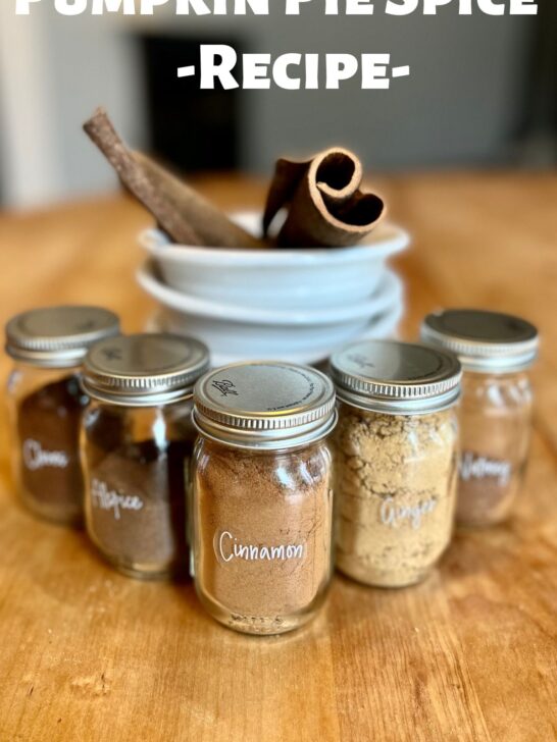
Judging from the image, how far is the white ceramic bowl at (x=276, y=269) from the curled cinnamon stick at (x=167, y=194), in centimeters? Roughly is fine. About 7 centimeters.
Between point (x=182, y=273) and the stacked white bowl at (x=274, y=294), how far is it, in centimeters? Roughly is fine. About 5 centimeters.
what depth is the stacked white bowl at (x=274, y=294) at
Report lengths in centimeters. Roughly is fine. About 55 centimeters.
